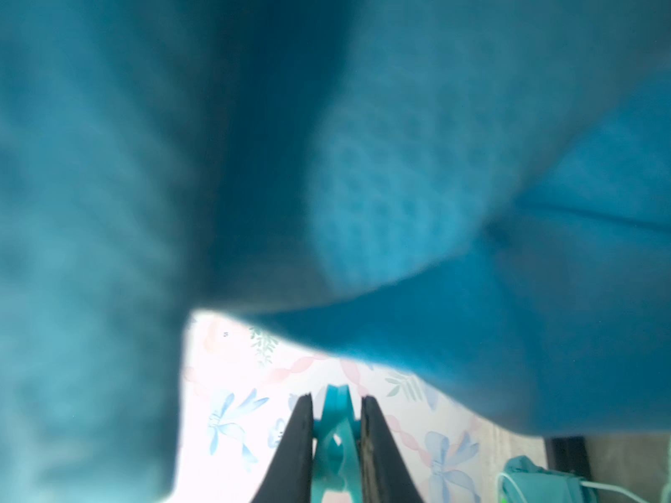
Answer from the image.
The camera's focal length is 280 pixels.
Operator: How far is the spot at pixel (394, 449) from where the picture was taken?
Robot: Depth: 6.7 centimeters.
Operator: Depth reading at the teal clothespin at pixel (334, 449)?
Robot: Estimated at 8.3 centimeters.
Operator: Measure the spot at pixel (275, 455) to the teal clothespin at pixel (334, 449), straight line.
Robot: Close to 2.3 centimeters.
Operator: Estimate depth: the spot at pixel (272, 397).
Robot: Around 77.3 centimeters.
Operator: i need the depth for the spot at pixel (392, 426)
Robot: 74.6 centimeters.
